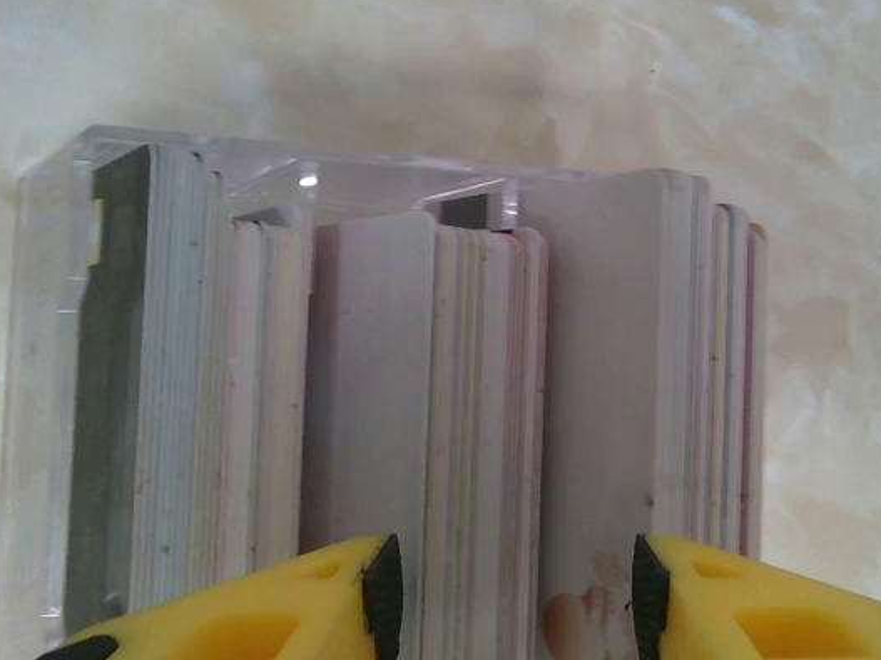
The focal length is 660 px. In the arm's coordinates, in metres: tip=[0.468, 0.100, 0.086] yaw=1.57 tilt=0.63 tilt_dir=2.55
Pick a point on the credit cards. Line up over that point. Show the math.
Credit cards: at (483, 396)
Where the gripper would land: (500, 554)
Offset right in the image ≈ -0.004 m
Offset up in the image ≈ 0.025 m
Image right, in the arm's axes = (cos(yaw), sin(yaw)) = (cos(1.57), sin(1.57)) = (0.001, 1.000)
Image up, in the arm's axes = (-sin(yaw), cos(yaw)) = (-1.000, 0.001)
Move = offset right * image right + offset up * image up = -0.004 * (0.001, 1.000) + 0.025 * (-1.000, 0.001) = (-0.025, -0.004) m
Target = tip + move = (0.468, 0.100) + (-0.025, -0.004) = (0.443, 0.096) m
Length of the move = sqrt((-0.025)^2 + (-0.004)^2) = 0.025 m
Already lined up (within 0.02 m)? 0.025 >= 0.02, so no
